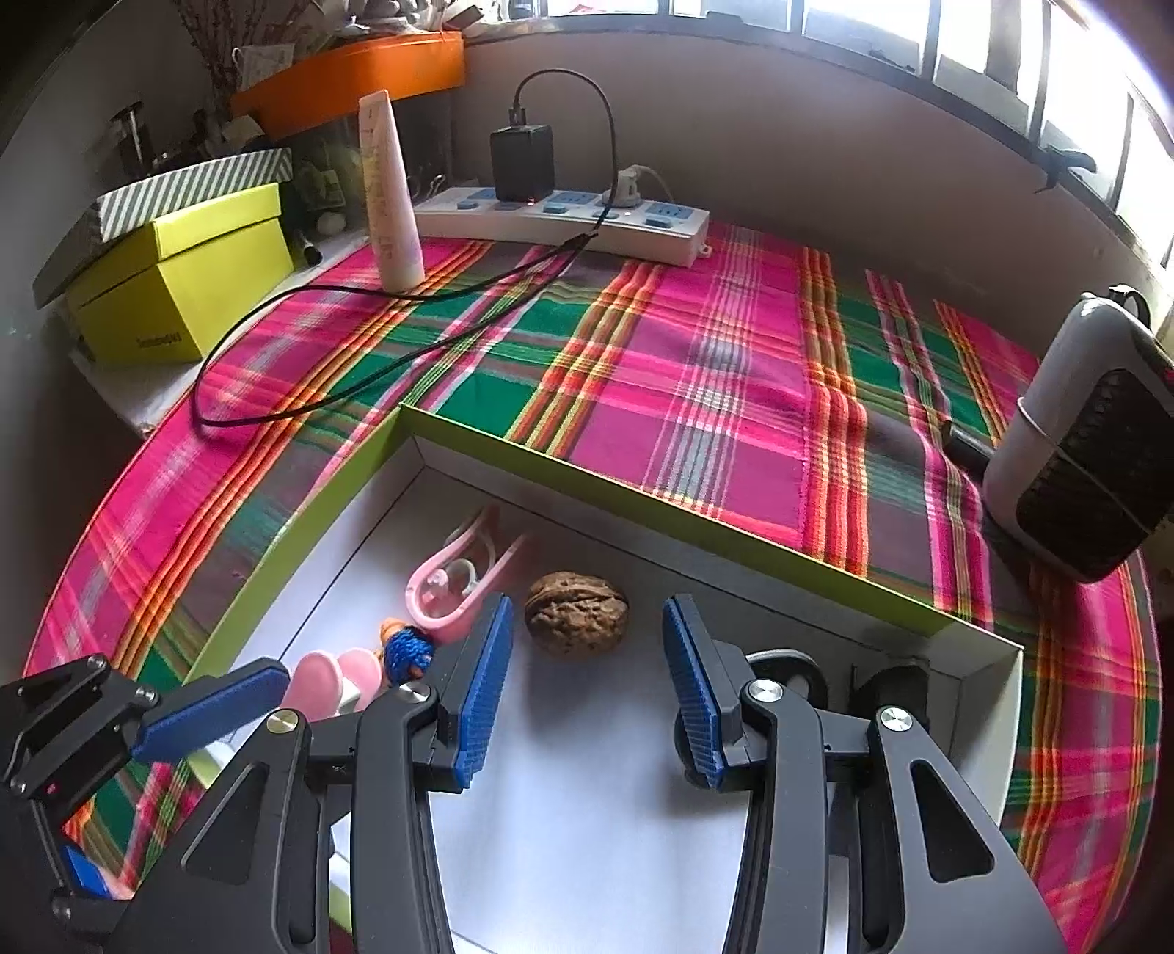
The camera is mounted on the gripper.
[request] Shove the white power strip toward the tube: does it go left or right in this picture?
[reply] left
[request] Looking from the bottom of the picture upward, is the white power strip seen later than the walnut?
[reply] yes
[request] To stop the tube from being pushed sideways into the walnut, which side of the tube should a stopper go on, left or right, as the camera sees it?
[reply] right
[request] Measuring distance in pixels from the image's bottom edge, which of the walnut or the tube is farther?
[reply] the tube
[request] Dragging both straight at the camera, does the white power strip reach it before the walnut?
[reply] no
[request] Subtracting the camera distance of the walnut from that of the white power strip, is the result positive or negative?
[reply] positive
